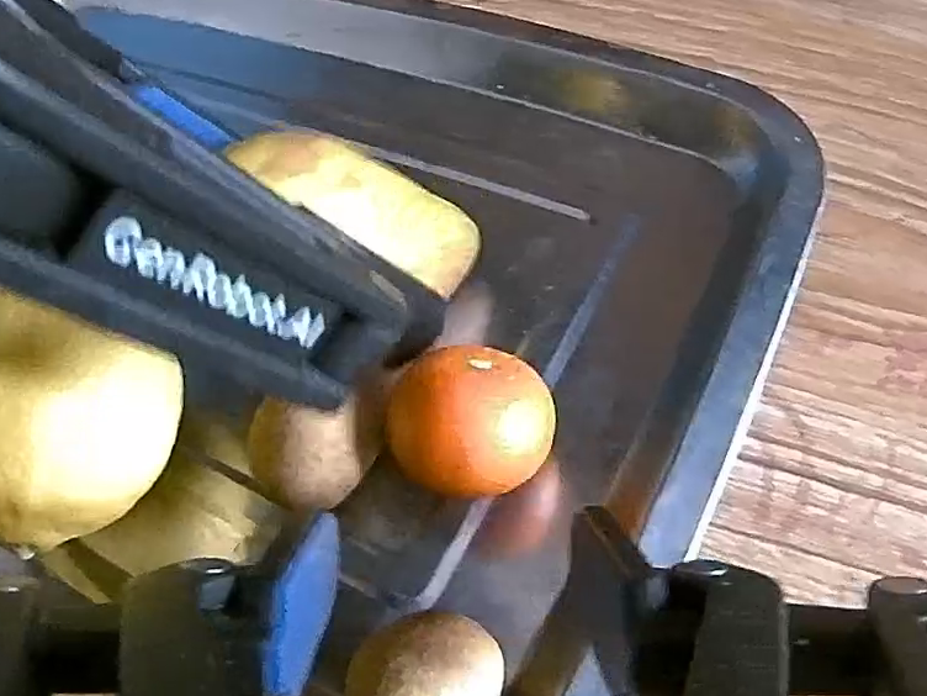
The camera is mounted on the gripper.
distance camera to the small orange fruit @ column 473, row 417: 17.3 centimetres
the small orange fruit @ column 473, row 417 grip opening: 3.3 centimetres
